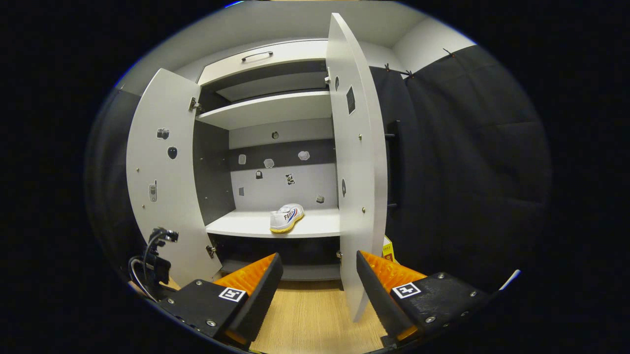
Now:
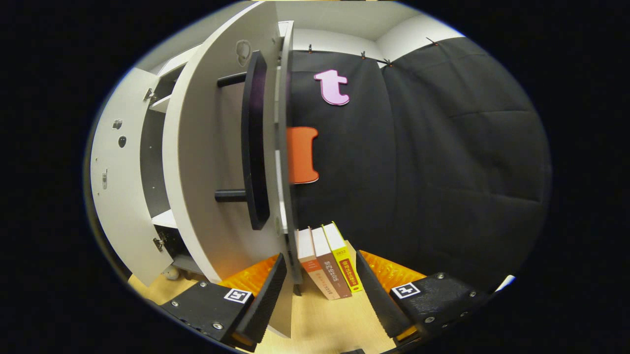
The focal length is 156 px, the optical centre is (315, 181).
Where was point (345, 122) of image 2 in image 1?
hidden
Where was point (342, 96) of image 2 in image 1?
hidden
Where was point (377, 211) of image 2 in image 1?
[408, 215]
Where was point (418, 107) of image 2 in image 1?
[440, 120]
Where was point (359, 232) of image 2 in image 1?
[391, 234]
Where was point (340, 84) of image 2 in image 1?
hidden
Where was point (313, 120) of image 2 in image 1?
hidden
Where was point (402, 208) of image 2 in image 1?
[429, 212]
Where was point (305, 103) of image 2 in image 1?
hidden
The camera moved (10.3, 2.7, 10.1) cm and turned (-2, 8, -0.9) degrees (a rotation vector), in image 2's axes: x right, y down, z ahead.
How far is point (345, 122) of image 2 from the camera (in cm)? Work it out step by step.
Match in image 1: hidden, so can't triangulate
Estimated depth ≈ 71.1 cm
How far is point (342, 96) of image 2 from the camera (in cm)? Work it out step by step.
Match in image 1: hidden, so can't triangulate
Estimated depth ≈ 69.5 cm
